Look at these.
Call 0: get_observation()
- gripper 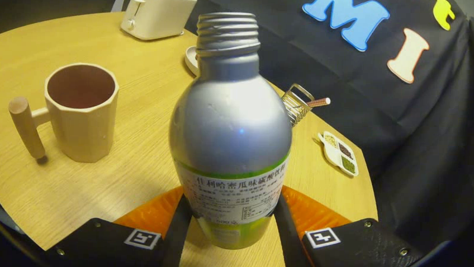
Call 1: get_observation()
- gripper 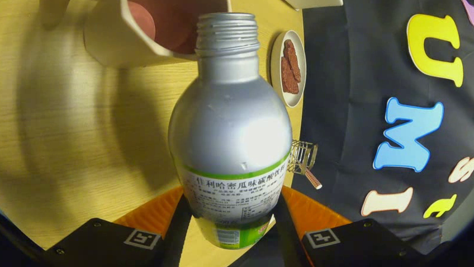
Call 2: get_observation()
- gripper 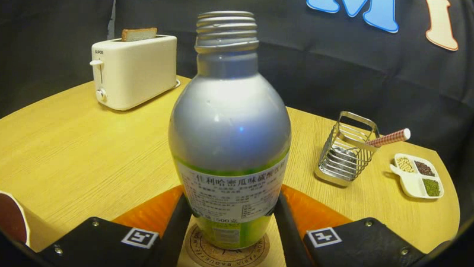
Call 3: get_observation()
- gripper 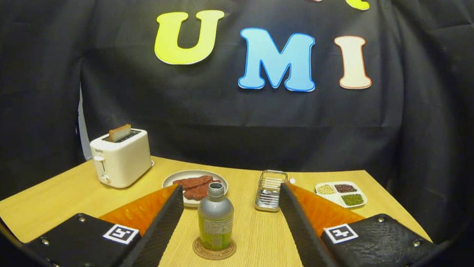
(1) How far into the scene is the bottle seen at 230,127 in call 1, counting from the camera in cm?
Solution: 7.5 cm
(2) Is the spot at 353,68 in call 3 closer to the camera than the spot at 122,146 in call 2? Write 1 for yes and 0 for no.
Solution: 0
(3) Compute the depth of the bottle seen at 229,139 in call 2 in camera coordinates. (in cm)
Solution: 7.5 cm
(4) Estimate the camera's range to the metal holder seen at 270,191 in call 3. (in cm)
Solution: 49.2 cm
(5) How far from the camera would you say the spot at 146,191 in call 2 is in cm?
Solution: 23.4 cm
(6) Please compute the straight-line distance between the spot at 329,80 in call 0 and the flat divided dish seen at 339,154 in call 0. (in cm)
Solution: 39.4 cm
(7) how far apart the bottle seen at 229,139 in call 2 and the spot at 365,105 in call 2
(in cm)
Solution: 62.1 cm
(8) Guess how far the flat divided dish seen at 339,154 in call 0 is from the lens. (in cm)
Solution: 47.8 cm
